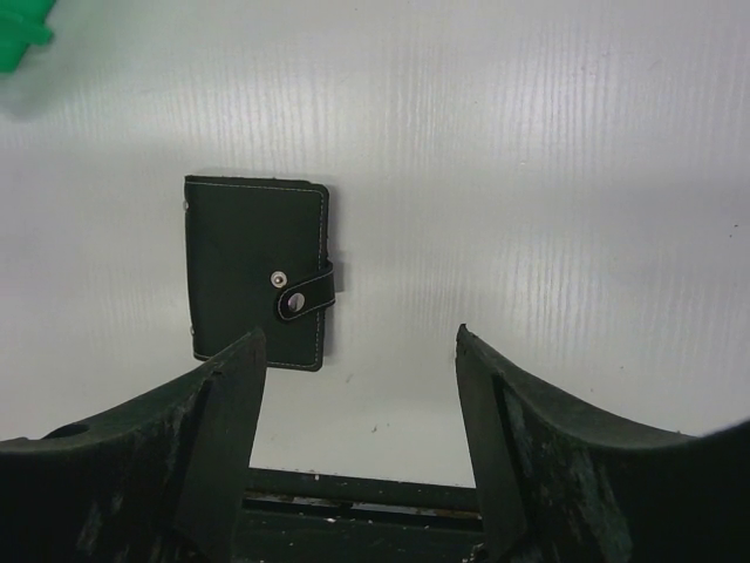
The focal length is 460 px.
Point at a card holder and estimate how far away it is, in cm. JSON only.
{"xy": [256, 233], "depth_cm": 24.6}
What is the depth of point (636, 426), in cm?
7.5
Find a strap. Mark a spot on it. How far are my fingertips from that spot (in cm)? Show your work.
Where the fingertips would meet: at (359, 345), depth ~ 14.9 cm
Strap: at (308, 296), depth ~ 24.0 cm
Ahead = object depth - fingertip depth = 24.0 - 14.9 = 9.1 cm
Right of the fingertips ~ -3.0 cm
Down from the fingertips ~ -1.3 cm
Distance = sqrt(ahead**2 + right**2 + down**2) = sqrt(9.1**2 + (-3.0)**2 + (-1.3)**2) = 9.7 cm
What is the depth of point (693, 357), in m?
0.244
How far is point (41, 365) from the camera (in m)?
0.301
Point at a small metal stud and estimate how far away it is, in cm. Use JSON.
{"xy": [277, 278], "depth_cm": 25.0}
